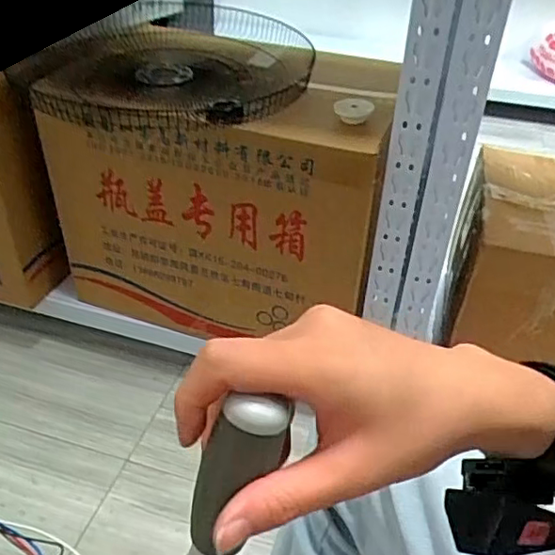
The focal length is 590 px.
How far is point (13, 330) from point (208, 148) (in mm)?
805

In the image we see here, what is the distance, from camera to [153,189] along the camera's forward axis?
1.05m

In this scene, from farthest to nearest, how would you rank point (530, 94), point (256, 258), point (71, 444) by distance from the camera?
1. point (530, 94)
2. point (71, 444)
3. point (256, 258)

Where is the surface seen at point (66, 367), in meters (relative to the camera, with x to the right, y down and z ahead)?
(-0.479, 0.204, 1.349)

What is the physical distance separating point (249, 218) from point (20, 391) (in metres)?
0.69

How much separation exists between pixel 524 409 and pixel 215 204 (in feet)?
2.61

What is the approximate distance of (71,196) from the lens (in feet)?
3.62

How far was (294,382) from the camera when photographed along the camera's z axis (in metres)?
0.22

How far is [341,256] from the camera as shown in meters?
1.00

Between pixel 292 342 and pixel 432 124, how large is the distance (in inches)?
24.68

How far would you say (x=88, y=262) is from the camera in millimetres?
1228

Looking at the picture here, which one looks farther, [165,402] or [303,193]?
[165,402]

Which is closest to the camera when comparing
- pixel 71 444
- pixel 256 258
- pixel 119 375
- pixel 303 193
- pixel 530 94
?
pixel 303 193

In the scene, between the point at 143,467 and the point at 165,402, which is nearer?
the point at 143,467

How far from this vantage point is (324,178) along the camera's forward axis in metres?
0.88

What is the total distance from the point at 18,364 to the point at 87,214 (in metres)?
0.45

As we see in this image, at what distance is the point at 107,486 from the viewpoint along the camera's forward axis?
1.09m

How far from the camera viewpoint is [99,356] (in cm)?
136.3

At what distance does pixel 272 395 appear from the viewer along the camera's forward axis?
228mm

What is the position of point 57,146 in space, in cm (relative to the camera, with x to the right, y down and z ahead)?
(-37.9, -22.7, 102.7)

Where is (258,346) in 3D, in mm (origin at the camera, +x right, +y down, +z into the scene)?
(-7, 26, 228)

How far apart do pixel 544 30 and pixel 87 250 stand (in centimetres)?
185.3

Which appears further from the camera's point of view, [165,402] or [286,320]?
[165,402]
